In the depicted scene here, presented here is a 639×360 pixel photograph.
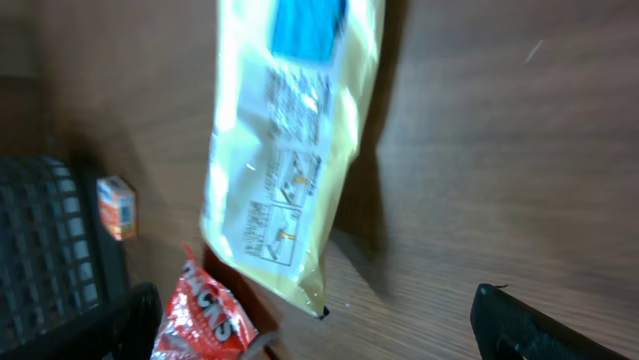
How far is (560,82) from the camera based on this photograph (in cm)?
12.2

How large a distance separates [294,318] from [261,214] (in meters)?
0.116

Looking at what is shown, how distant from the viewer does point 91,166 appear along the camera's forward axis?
1.681ft

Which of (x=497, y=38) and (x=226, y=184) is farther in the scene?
(x=226, y=184)

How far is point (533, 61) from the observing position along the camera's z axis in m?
0.127

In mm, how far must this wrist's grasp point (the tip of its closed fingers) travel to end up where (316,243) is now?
82

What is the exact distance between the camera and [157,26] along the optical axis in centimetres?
31.0

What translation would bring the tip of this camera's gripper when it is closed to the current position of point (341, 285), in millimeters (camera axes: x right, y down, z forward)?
(17, 36, 122)

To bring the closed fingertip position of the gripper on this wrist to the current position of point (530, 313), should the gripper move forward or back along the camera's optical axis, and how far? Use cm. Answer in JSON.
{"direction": "back", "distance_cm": 2.2}

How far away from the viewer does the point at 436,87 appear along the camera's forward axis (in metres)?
0.153

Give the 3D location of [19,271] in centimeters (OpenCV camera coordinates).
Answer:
(-38.6, 11.9, 41.7)

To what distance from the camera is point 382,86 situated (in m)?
0.170

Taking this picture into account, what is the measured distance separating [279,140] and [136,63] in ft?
0.880

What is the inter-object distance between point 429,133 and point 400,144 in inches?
0.65

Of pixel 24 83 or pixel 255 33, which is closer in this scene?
pixel 255 33

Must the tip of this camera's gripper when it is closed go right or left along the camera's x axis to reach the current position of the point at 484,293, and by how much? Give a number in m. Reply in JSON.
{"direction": "right", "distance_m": 0.046}

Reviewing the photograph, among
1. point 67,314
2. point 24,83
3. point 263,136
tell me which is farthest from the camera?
point 24,83

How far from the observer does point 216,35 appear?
25.3 cm

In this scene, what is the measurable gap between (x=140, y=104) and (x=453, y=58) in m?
0.344

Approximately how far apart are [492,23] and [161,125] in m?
0.317

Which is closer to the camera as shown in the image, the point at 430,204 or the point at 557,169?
the point at 557,169

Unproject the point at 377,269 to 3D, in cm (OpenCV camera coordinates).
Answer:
(3.7, 5.4, 19.5)

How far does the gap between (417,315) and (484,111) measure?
11.6 centimetres

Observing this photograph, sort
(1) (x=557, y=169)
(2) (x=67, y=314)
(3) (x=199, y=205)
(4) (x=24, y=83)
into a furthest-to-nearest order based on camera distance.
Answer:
(4) (x=24, y=83)
(2) (x=67, y=314)
(3) (x=199, y=205)
(1) (x=557, y=169)

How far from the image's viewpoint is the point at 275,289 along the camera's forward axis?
181 mm

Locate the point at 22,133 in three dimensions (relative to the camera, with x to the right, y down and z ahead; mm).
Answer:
(-609, -95, 665)

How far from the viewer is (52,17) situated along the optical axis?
0.514 meters
